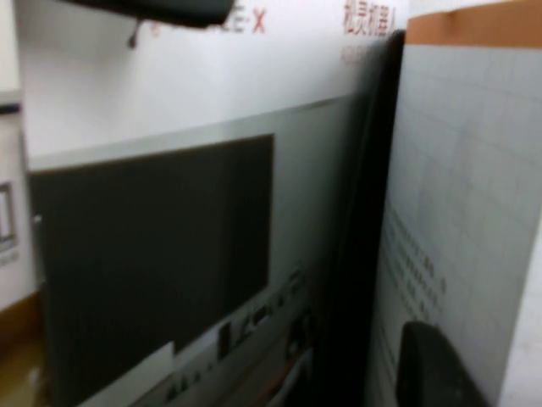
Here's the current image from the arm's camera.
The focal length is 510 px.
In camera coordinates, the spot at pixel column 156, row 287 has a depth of 0.104 metres.
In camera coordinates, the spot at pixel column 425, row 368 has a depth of 0.087 metres.
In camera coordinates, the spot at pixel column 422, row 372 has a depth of 0.085 metres.
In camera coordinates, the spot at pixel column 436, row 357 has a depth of 0.091 metres.
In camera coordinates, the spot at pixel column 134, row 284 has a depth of 0.099 metres.
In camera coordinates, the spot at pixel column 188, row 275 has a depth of 0.112 metres.
